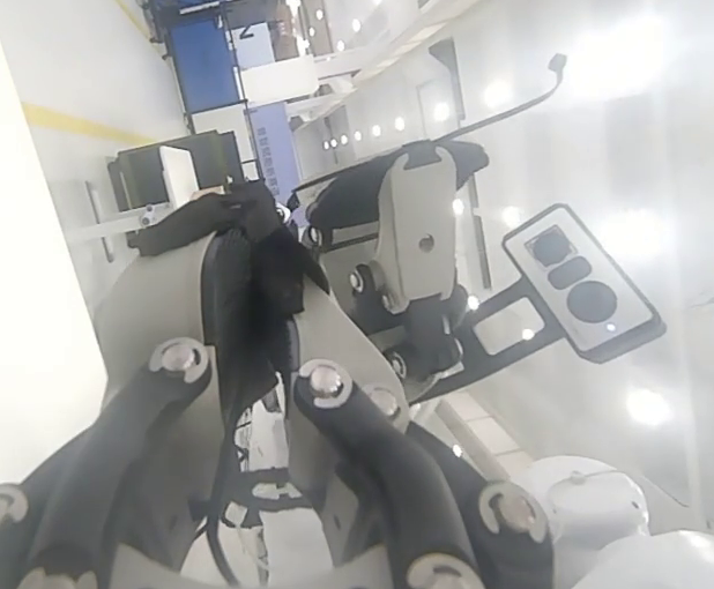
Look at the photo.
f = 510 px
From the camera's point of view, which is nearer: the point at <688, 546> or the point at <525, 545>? The point at <525, 545>
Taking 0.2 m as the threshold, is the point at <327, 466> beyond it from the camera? No
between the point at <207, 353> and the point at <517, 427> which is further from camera The point at <517, 427>
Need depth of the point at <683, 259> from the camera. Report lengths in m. Approx. 4.813 m
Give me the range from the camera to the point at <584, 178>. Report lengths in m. Approx. 5.420 m
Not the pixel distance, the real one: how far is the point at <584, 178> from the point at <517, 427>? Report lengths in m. Approx. 2.903 m
